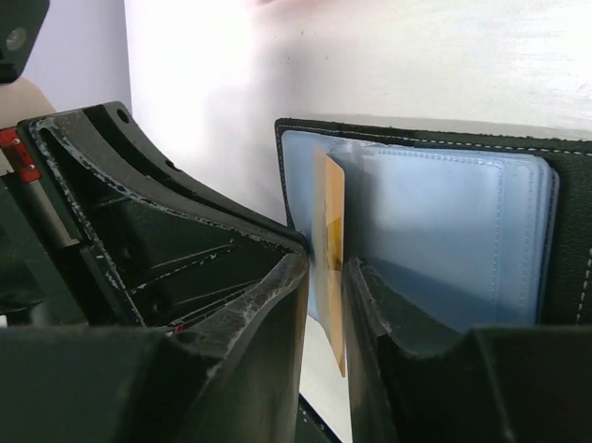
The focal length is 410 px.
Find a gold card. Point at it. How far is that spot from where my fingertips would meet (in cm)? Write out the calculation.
Where the fingertips would meet: at (324, 266), depth ≈ 14.9 cm
Gold card: at (329, 175), depth ≈ 16.9 cm
Ahead = object depth - fingertip depth = 16.9 - 14.9 = 2.0 cm
Right of the fingertips ≈ 0.2 cm
Down from the fingertips ≈ -3.5 cm
Total distance = √(ahead² + right² + down²) = √(2.0² + 0.2² + (-3.5)²) = 4.0 cm
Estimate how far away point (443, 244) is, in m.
0.130
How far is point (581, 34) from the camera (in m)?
0.099
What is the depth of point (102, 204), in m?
0.165
